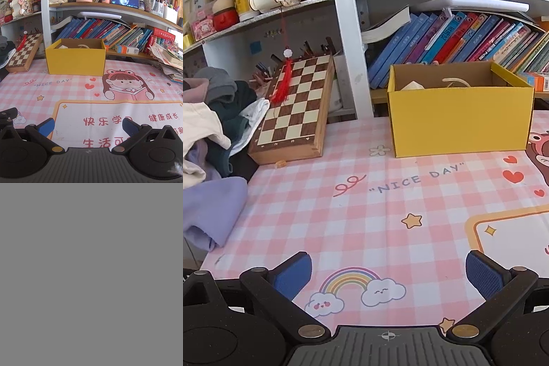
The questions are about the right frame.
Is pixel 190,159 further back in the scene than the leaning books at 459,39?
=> Nope
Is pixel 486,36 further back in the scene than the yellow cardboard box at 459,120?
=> Yep
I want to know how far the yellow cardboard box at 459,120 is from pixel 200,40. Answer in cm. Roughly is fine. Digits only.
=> 71
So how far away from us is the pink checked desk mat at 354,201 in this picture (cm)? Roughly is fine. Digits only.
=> 37
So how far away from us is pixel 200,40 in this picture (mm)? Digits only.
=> 556
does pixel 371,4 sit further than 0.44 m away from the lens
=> Yep
